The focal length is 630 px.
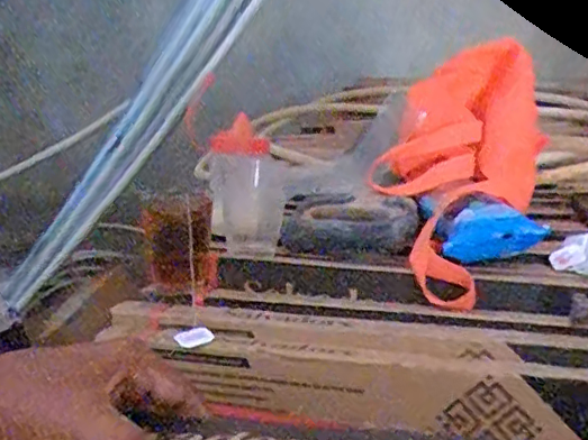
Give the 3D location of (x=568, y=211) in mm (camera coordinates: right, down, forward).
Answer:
(285, -9, 655)

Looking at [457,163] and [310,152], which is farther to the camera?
[310,152]

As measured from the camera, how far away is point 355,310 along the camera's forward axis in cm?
53.6

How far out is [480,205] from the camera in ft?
1.77

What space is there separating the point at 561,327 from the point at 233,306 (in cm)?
27.0

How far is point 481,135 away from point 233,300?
0.31m

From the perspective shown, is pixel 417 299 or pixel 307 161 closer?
pixel 417 299

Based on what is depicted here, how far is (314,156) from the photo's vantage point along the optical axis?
0.75m

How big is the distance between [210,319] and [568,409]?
0.933 feet

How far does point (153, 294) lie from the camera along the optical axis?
0.59 meters

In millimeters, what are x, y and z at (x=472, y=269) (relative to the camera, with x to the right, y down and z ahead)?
(150, 42, 529)

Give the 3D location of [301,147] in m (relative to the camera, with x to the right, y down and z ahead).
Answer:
(0.009, -0.084, 0.730)

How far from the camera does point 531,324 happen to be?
48.4 cm

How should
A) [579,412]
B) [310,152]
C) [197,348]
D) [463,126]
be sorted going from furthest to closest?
[310,152], [463,126], [197,348], [579,412]

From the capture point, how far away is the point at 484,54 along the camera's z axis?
0.64 m

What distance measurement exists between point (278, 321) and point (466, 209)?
7.35 inches

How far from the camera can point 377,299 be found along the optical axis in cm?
53.7

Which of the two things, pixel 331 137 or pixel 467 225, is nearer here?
pixel 467 225

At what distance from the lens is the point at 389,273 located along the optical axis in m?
0.55

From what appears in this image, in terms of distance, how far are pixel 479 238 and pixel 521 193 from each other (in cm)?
10.8

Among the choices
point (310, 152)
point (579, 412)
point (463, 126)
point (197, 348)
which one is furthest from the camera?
point (310, 152)

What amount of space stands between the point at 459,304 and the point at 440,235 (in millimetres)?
63

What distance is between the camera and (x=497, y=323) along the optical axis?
19.36 inches
